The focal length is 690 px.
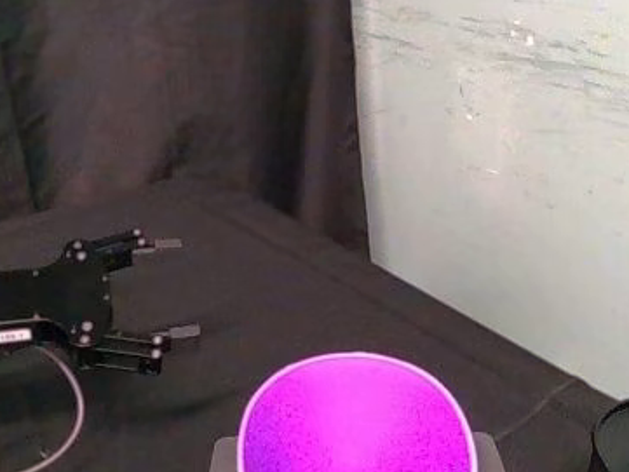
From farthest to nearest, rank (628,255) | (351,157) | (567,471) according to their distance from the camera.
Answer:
(351,157) > (628,255) > (567,471)

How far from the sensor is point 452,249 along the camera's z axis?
1015 mm

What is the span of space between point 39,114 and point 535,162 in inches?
23.84

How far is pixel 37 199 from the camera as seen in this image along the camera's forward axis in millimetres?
860

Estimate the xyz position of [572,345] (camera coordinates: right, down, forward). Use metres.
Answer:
(0.328, 0.140, 0.876)

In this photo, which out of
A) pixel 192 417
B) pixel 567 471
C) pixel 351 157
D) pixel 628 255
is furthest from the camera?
pixel 351 157

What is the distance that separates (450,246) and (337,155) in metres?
0.215

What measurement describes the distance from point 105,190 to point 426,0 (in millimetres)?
494

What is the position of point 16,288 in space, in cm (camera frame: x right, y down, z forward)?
(-18.3, 3.2, 41.7)

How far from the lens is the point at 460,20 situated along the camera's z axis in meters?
0.880

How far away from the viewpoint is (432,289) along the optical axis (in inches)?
42.56

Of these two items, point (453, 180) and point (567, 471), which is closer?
point (567, 471)

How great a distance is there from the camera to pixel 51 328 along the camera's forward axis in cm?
41.0

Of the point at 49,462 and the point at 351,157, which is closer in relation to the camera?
the point at 49,462

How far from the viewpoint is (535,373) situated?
53.4 centimetres

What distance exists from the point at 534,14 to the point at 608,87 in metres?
0.125

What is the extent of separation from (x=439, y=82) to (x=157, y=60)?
14.85 inches

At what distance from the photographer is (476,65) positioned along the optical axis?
2.885 ft

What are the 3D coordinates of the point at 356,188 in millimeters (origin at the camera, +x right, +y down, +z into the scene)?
(64, -72, 1050)

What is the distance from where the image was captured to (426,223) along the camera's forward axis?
104.7 cm

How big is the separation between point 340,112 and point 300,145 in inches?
3.03

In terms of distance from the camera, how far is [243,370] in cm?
54.6

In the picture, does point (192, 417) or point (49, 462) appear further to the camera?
point (192, 417)
